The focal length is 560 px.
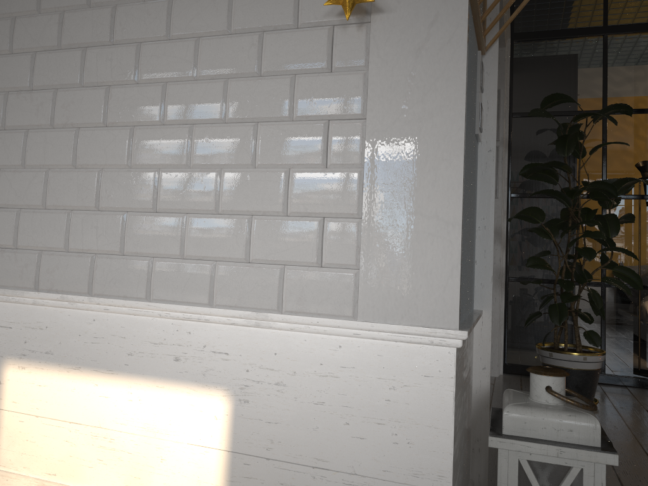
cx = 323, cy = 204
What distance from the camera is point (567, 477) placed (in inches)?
52.5

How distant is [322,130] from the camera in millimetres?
1372

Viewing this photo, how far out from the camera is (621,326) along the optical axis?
142 inches

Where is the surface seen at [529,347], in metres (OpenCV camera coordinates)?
(1.39, 0.96, 3.76)

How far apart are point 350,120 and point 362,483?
33.4 inches

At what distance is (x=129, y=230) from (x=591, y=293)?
2.48 m

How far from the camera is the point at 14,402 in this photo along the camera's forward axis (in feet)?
5.34

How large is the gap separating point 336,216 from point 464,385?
0.57 m

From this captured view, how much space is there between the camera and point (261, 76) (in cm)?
145

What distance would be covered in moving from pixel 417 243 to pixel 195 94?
2.34ft

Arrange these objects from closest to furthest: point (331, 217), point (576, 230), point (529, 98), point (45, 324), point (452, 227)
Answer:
point (452, 227) < point (331, 217) < point (45, 324) < point (576, 230) < point (529, 98)

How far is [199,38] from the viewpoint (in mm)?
1523

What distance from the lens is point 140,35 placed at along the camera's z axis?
158cm

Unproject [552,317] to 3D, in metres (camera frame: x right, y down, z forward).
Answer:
(1.21, 0.60, 2.97)

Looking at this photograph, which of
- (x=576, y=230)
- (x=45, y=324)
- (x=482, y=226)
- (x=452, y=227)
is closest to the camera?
(x=452, y=227)

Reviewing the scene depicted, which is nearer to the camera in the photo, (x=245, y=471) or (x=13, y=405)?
(x=245, y=471)

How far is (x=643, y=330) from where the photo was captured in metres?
3.56

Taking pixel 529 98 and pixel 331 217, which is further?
pixel 529 98

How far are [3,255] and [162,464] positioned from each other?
0.78 meters

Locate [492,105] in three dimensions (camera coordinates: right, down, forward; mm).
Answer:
(548, -321, 1818)

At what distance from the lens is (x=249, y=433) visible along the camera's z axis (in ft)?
4.53

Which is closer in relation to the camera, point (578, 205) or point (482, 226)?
point (482, 226)

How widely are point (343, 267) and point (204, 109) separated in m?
0.56
